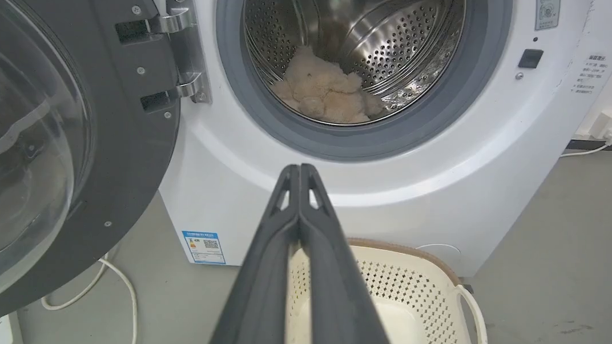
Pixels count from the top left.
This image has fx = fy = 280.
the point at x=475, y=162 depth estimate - 42.0 centimetres
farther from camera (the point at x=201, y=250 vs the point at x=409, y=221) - the point at x=201, y=250
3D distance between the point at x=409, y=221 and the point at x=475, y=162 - 14.5 centimetres
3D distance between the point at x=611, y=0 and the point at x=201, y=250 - 71.6 centimetres
